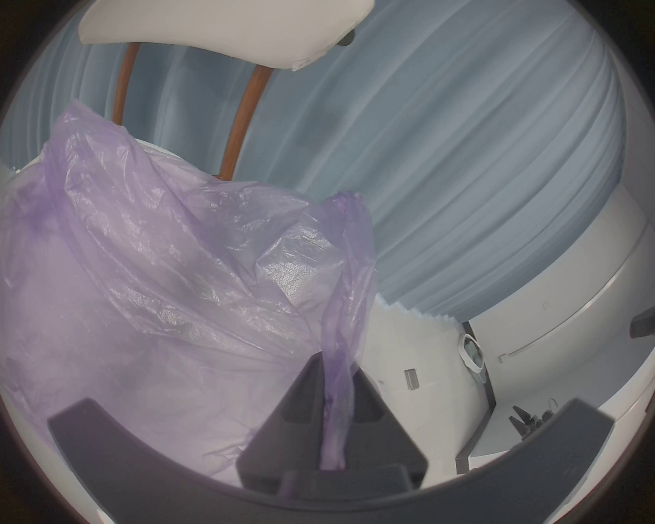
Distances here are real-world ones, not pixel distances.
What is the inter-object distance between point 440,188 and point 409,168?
0.19 m

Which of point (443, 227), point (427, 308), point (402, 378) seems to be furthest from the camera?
point (427, 308)

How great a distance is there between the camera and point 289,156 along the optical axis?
43.0 cm

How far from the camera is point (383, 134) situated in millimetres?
411

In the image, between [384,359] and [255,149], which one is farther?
[384,359]

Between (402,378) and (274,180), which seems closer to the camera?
(274,180)

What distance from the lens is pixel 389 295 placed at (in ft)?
3.35

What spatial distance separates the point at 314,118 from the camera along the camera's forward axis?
346mm

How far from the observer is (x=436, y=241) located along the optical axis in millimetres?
687

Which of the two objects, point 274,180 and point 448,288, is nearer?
point 274,180

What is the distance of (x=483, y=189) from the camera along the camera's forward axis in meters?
0.52

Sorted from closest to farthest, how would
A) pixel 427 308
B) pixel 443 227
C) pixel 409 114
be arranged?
1. pixel 409 114
2. pixel 443 227
3. pixel 427 308

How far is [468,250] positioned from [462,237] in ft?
0.25

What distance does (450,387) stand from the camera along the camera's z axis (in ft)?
3.13

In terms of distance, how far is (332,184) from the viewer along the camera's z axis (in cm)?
50.9

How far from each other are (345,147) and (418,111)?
227mm

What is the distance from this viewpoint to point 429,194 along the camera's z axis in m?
0.54

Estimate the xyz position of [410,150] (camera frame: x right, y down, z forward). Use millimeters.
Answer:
(216, -288, 387)

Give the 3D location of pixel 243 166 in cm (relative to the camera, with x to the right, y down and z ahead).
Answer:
(-20.4, -23.1, 37.4)

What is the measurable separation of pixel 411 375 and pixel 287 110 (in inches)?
49.07

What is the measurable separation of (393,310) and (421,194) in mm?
773

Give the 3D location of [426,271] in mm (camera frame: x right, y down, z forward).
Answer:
(531, 50, 865)

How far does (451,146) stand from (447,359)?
146.5 centimetres
